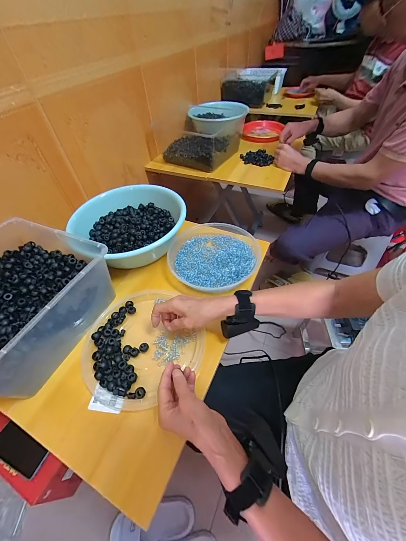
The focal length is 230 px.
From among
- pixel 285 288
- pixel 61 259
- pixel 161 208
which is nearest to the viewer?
pixel 285 288

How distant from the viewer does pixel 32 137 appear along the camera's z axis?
56.4 cm

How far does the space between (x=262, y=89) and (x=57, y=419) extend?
70.98 inches

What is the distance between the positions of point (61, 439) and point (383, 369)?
45.6 centimetres

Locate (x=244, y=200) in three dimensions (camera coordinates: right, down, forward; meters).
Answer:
(0.260, -0.433, 1.407)

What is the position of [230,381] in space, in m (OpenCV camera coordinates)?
(0.052, 0.210, 0.429)

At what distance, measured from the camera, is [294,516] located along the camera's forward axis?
252mm

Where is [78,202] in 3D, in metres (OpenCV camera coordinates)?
(-0.394, -0.214, 0.714)

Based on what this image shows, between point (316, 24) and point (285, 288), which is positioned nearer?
point (285, 288)

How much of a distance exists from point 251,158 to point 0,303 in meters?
0.935

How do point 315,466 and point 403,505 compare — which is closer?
point 403,505

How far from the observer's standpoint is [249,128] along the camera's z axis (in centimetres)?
112.2

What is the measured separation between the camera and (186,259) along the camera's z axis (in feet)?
1.925

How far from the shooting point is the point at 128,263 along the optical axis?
0.576 metres

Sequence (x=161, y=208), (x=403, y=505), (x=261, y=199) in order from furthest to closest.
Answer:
(x=261, y=199), (x=161, y=208), (x=403, y=505)

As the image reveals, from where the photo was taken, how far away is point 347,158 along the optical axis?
4.556 feet

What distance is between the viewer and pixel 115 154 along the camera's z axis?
81.5 cm

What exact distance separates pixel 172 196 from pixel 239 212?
36.47 inches

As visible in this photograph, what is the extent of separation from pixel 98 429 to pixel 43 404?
0.369 feet

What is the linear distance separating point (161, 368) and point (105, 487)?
17.3cm

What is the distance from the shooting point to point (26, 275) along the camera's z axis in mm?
510

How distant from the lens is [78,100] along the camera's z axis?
640 mm

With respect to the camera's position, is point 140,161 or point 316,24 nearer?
point 140,161
